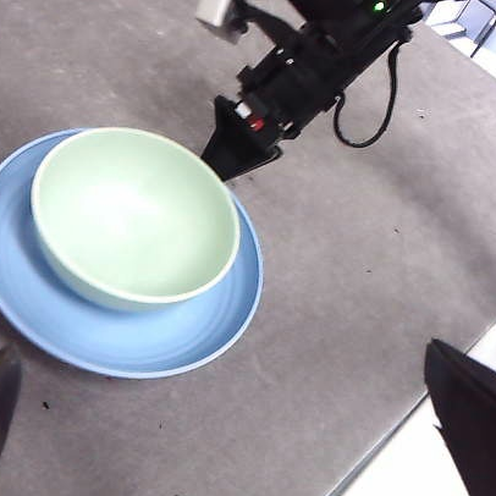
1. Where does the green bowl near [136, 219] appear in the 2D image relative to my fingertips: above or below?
In the 2D image, the green bowl near [136, 219] is above the fingertips.
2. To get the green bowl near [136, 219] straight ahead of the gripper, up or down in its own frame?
It's down in the gripper's frame.
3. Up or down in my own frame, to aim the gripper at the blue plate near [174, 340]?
The gripper should go down.
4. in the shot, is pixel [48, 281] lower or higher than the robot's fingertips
Pixel [48, 281] is higher in the shot.
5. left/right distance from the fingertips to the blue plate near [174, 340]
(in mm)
Roughly 37 mm to the left.
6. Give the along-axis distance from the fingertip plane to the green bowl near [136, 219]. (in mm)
302 mm or so.
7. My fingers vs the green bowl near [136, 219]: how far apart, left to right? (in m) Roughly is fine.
It's 0.07 m to the left.
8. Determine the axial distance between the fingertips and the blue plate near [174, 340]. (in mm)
234 mm more.
